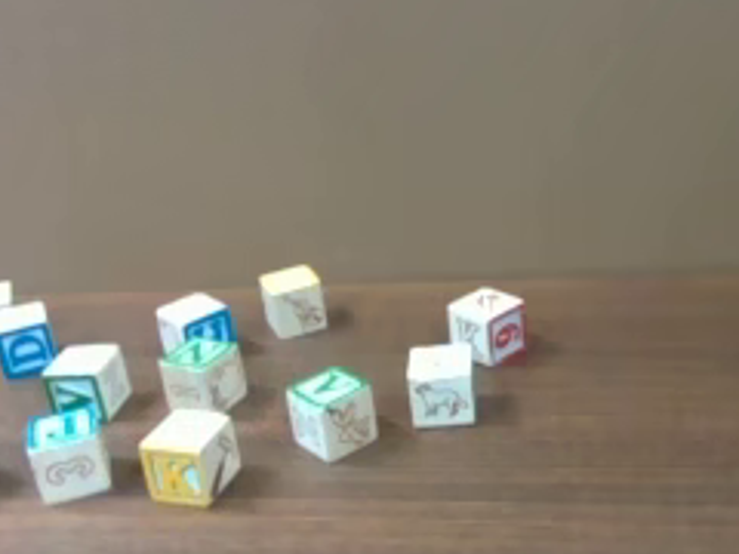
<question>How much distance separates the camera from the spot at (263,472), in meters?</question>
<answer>0.471m</answer>
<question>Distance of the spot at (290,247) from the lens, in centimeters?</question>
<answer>67.2cm</answer>
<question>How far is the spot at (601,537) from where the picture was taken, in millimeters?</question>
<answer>392mm</answer>
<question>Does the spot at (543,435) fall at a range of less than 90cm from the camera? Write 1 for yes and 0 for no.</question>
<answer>1</answer>
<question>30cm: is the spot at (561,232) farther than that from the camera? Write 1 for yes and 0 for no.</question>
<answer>1</answer>
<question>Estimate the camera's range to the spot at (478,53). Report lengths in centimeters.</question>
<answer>59.5cm</answer>
